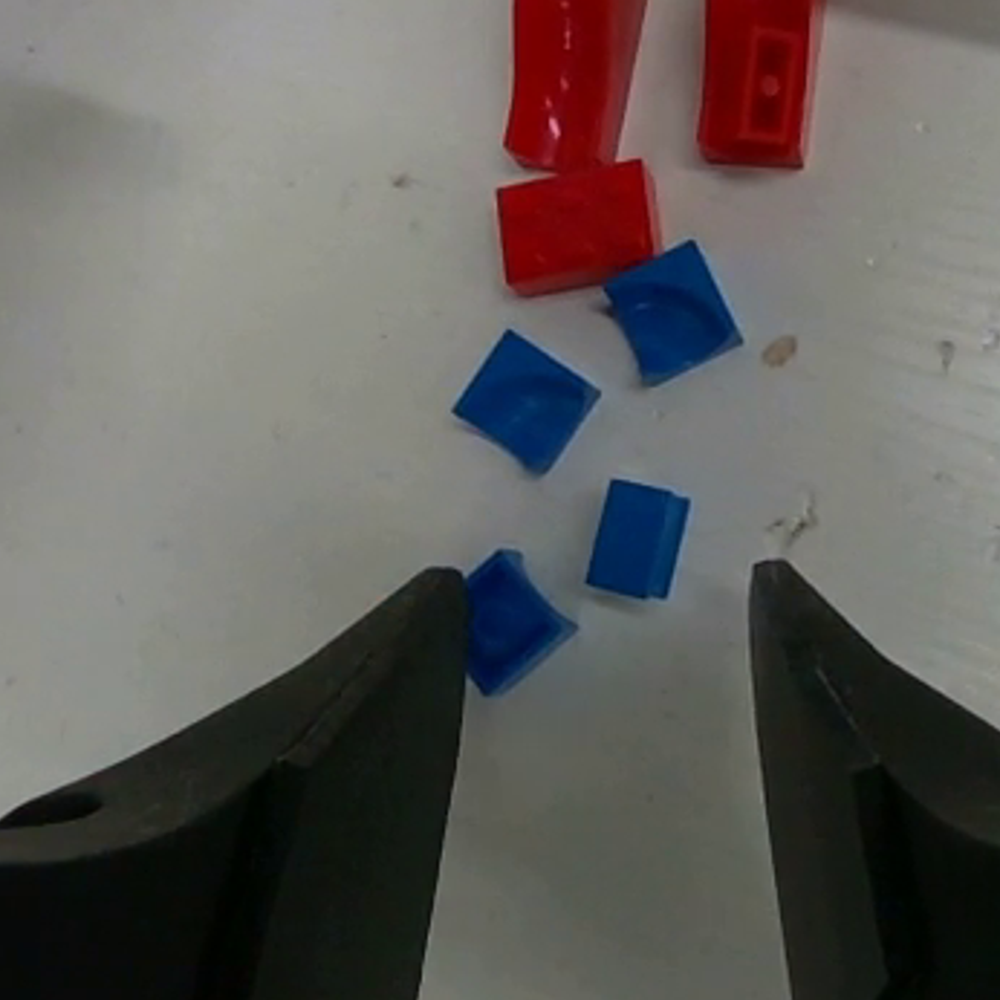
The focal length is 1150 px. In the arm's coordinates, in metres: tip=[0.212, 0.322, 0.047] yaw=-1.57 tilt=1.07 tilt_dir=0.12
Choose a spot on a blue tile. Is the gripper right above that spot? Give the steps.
Blue tile: at (645, 518)
Spot straight below the gripper: (631, 594)
Error right in the picture ≈ 0.002 m
Error up in the picture ≈ 0.010 m
Picture right, in the arm's axes = (cos(yaw), sin(yaw)) = (cos(-1.57), sin(-1.57)) = (0.001, -1.000)
Picture up, in the arm's axes = (-sin(yaw), cos(yaw)) = (1.000, 0.001)
Move = error right × picture right + error up × picture up = 0.002 × (0.001, -1.000) + 0.010 × (1.000, 0.001) = (0.010, -0.002) m
New position = tip + move = (0.212, 0.322) + (0.010, -0.002) = (0.222, 0.320) m
Length of the move = √(0.010² + (-0.002)²) = 0.010 m
Lined up (within 0.02 m)? 0.010 < 0.02, so yes
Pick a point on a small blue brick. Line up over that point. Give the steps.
Small blue brick: at (530, 403)
Spot straight below the gripper: (631, 594)
Error right in the picture ≈ -0.017 m
Error up in the picture ≈ 0.029 m
Picture right, in the arm's axes = (cos(yaw), sin(yaw)) = (cos(-1.57), sin(-1.57)) = (0.001, -1.000)
Picture up, in the arm's axes = (-sin(yaw), cos(yaw)) = (1.000, 0.001)
Move = error right × picture right + error up × picture up = -0.017 × (0.001, -1.000) + 0.029 × (1.000, 0.001) = (0.029, 0.017) m
New position = tip + move = (0.212, 0.322) + (0.029, 0.017) = (0.241, 0.339) m
Length of the move = √(0.029² + 0.017²) = 0.034 m
Already lined up (within 0.02 m)? 0.034 ≥ 0.02, so no
